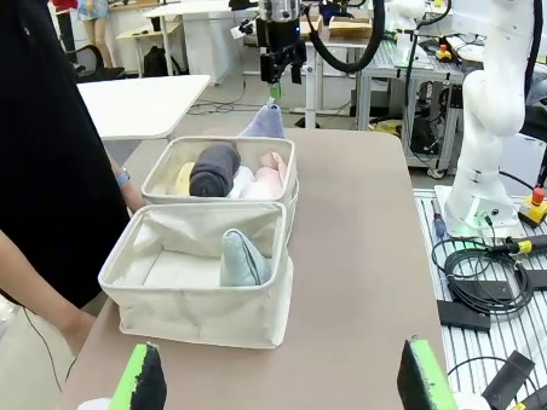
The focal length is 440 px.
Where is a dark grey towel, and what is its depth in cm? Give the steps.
Position in the image: (212, 180)
Opposite edges: (194, 165), (234, 177)
Span in pixels = sqrt((234 - 194)**2 + (177 - 165)**2) = 42 px
Real span ~ 8.2 cm
Depth = focal length * real span / span in pixels = 440 * 8.2 / 42 = 85.9 cm
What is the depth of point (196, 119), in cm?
391.1
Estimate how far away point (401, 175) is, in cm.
106.1
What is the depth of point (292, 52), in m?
0.84
